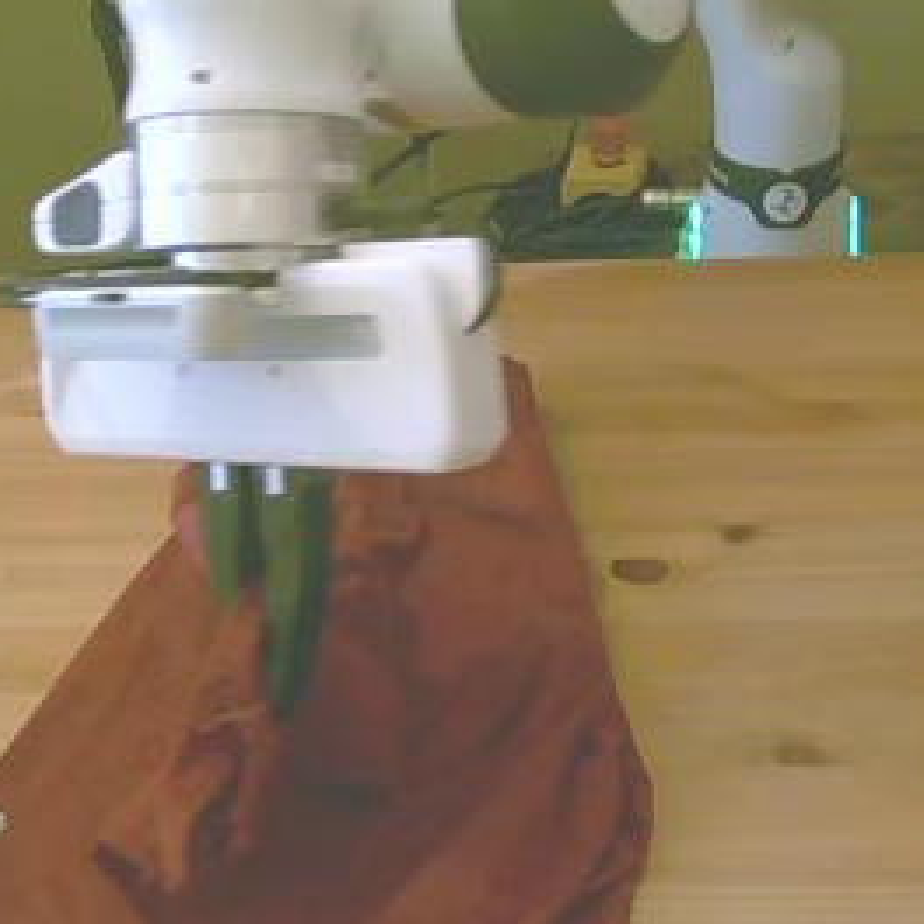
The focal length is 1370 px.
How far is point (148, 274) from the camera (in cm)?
51.7
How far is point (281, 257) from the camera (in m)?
0.493
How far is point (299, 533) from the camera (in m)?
0.514
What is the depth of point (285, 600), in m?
0.514
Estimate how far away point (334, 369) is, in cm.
48.5
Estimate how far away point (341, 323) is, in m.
0.485
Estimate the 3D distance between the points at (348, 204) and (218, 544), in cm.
14.2
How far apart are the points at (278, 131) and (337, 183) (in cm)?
2.9
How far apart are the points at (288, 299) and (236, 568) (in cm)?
10.9
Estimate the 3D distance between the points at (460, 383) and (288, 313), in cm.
7.5
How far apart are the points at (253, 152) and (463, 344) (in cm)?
10.0
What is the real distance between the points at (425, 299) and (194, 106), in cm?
10.6
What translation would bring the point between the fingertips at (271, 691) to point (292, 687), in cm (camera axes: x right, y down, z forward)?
0.9, -0.3, -0.5
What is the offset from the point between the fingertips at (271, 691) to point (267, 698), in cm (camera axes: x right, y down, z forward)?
0.2, 0.0, -1.3
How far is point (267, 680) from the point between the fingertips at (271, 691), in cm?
1.6
